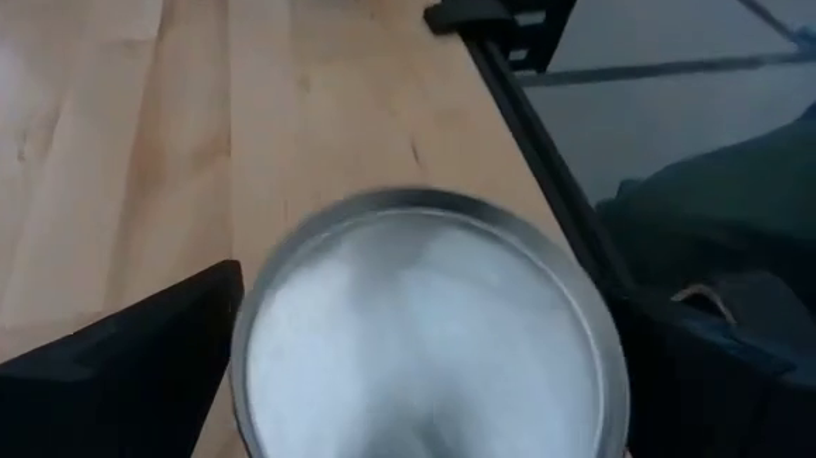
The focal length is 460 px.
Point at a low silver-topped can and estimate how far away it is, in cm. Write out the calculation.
Position in the image: (426, 347)
Edge pixels: (237, 323), (612, 323)
Size in pixels = 612 - 237 = 375 px
Real size ≈ 6.9 cm
Depth = focal length * real size / size in pixels = 460 * 6.9 / 375 = 8.5 cm
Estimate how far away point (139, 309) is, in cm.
7.7
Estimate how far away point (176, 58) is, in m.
0.280
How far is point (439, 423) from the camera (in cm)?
7.8
